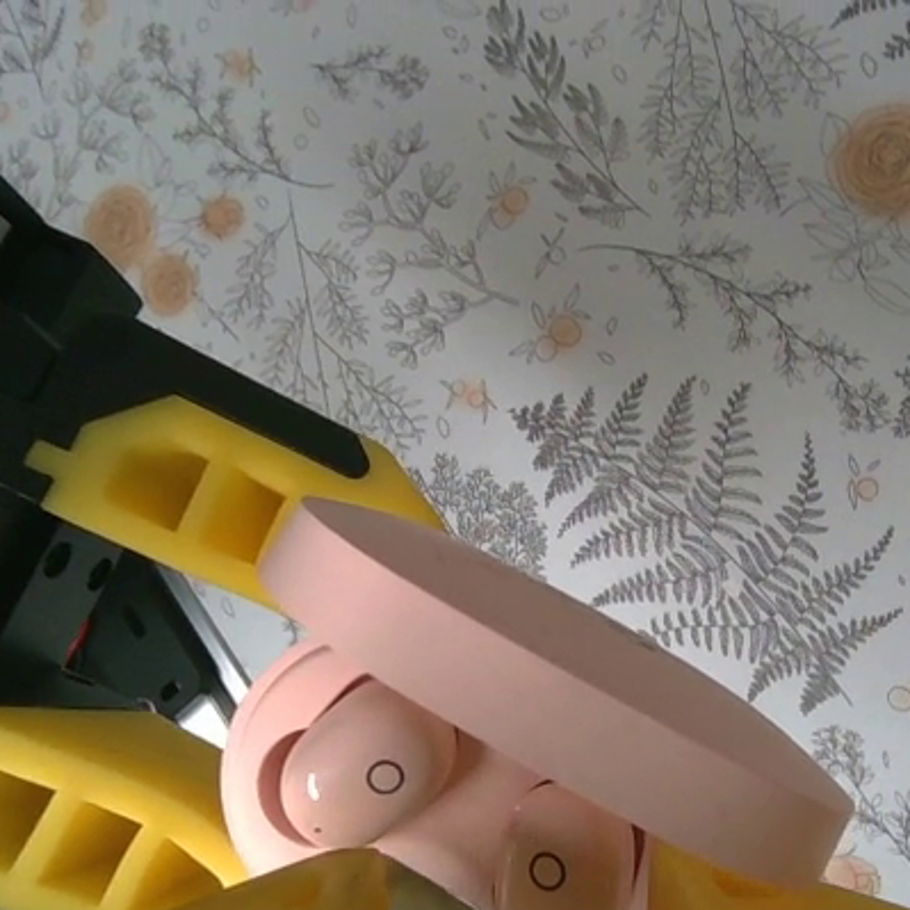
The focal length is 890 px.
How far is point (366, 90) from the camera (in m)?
0.374
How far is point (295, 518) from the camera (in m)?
0.080
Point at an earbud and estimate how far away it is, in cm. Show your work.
Position in the image: (375, 758)
Opposite edges: (316, 721), (411, 816)
Span in the image = sqrt((411 - 316)**2 + (816 - 721)**2) = 134 px
Physical span ~ 1.5 cm
Depth = focal length * physical span / span in the image = 890 * 1.5 / 134 = 10.0 cm
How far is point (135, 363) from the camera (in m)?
0.107
